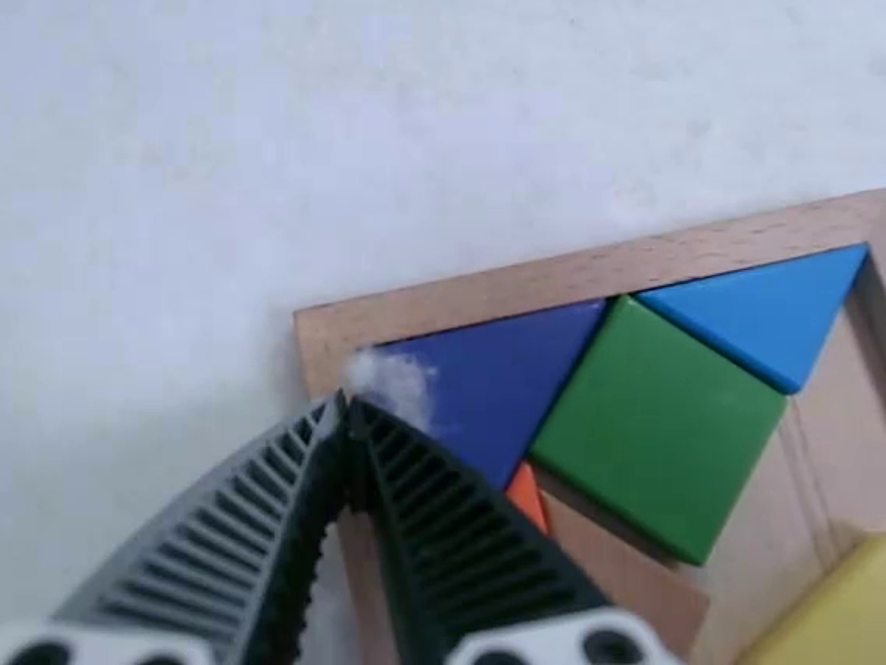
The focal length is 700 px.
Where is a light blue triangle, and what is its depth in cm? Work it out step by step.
Position in the image: (769, 312)
Endpoints: (750, 269), (776, 388)
Span in pixels = sqrt((776 - 750)**2 + (388 - 269)**2) = 122 px
Actual span ~ 2.3 cm
Depth = focal length * actual span / span in pixels = 700 * 2.3 / 122 = 13.2 cm
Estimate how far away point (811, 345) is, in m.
0.131
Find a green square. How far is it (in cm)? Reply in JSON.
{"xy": [662, 423], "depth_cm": 12.6}
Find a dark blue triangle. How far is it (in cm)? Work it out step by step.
Position in the image: (504, 375)
Endpoints: (493, 322), (522, 458)
Span in pixels = sqrt((522 - 493)**2 + (458 - 322)**2) = 139 px
Actual span ~ 2.4 cm
Depth = focal length * actual span / span in pixels = 700 * 2.4 / 139 = 12.1 cm
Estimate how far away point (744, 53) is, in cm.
15.5
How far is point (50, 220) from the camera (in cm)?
13.8
